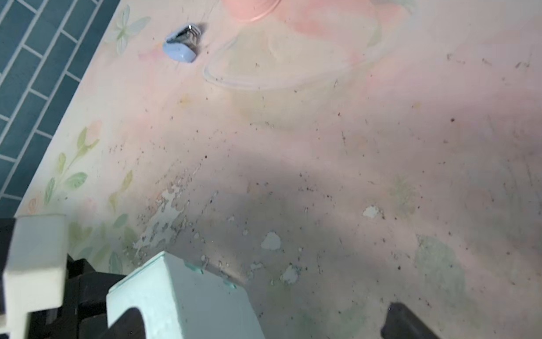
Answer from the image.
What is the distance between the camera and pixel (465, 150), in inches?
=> Roughly 10 inches.
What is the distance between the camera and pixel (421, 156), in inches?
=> Roughly 11 inches.
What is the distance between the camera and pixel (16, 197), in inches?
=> Roughly 22 inches.
